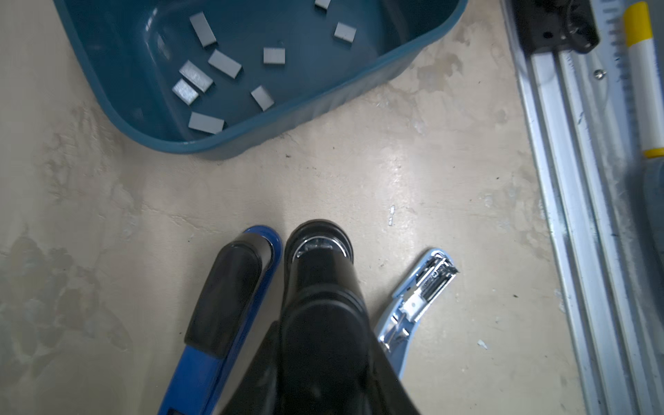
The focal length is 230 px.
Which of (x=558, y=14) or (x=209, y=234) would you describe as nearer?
(x=209, y=234)

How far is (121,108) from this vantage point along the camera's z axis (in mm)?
134

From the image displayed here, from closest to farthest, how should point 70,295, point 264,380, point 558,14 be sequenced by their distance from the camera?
point 264,380 → point 70,295 → point 558,14

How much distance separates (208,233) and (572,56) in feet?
1.238

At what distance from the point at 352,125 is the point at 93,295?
244 millimetres

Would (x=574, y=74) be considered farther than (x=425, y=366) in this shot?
Yes

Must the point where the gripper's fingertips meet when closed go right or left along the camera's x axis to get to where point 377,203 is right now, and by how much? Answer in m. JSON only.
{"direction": "right", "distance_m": 0.051}

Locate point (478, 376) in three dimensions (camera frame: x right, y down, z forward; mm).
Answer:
(135, 139, 196)

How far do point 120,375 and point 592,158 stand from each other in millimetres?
446

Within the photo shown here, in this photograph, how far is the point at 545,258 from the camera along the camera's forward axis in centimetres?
21.0

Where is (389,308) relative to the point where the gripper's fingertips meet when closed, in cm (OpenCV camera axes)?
(5.6, 2.8, 8.7)

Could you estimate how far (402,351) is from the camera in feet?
0.552

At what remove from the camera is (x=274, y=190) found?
19.7 centimetres

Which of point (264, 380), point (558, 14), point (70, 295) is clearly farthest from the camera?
point (558, 14)

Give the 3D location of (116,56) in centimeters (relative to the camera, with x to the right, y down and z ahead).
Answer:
(-13.5, -9.0, 15.5)

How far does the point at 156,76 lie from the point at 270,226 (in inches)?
5.82

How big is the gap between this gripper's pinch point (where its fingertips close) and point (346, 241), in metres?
0.044

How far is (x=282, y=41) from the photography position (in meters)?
0.205

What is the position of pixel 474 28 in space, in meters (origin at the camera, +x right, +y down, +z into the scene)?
(0.152, -0.156, 0.225)

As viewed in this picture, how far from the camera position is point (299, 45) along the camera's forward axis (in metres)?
0.205

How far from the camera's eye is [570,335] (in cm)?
20.6

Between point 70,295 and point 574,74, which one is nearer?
point 70,295

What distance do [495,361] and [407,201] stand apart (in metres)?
0.146

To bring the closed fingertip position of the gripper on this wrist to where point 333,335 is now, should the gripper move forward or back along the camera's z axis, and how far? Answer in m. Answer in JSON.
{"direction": "back", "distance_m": 0.030}

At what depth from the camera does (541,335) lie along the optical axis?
0.203 meters

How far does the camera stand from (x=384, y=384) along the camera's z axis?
6.0 centimetres

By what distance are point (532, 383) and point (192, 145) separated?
31.5 cm
